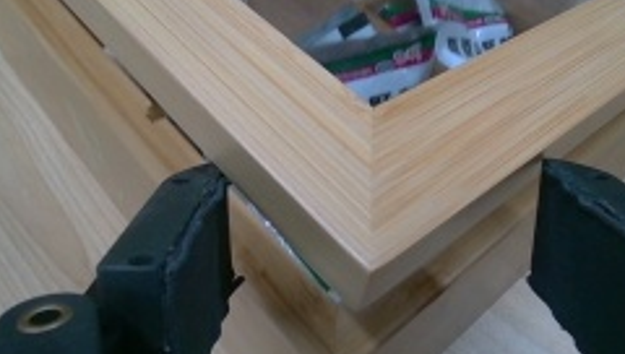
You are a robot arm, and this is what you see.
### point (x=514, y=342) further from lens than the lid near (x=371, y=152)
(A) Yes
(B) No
(A) Yes

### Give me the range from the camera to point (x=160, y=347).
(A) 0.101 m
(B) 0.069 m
(B) 0.069 m

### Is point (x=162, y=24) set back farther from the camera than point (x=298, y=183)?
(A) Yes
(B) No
(A) Yes

